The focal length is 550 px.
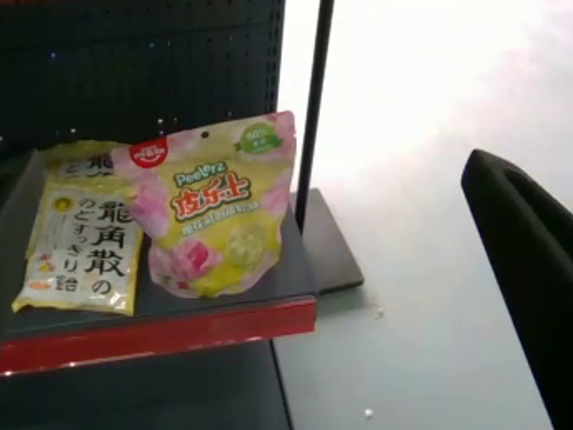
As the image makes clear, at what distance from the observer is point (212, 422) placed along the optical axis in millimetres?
911

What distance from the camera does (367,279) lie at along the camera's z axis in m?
1.233

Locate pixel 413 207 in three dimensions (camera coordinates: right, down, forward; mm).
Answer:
(301, -17, 1368)

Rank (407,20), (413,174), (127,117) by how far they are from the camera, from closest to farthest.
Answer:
1. (127,117)
2. (413,174)
3. (407,20)

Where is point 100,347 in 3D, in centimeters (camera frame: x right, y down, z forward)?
(-20.3, 14.6, 58.2)

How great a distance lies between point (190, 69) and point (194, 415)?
566mm

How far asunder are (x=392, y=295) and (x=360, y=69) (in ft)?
2.439

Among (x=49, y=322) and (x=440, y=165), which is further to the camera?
(x=440, y=165)

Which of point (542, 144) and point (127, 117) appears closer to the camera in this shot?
point (127, 117)

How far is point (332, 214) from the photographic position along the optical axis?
4.320 feet

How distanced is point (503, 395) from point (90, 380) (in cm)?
77.3

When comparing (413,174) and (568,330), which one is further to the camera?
(413,174)

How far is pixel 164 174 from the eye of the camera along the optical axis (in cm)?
50.3

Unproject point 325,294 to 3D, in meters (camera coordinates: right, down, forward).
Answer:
(0.080, 0.170, 1.196)

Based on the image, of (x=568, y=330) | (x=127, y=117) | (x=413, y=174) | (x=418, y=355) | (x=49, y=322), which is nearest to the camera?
(x=568, y=330)

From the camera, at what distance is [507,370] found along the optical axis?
115.4 cm

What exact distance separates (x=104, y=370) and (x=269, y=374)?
287mm

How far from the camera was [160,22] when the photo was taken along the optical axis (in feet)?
2.135

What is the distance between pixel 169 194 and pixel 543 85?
1490 mm

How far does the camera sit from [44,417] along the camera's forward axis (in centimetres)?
87.2

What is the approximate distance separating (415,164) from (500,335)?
0.465 meters

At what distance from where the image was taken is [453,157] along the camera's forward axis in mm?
1483

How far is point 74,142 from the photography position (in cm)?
74.1
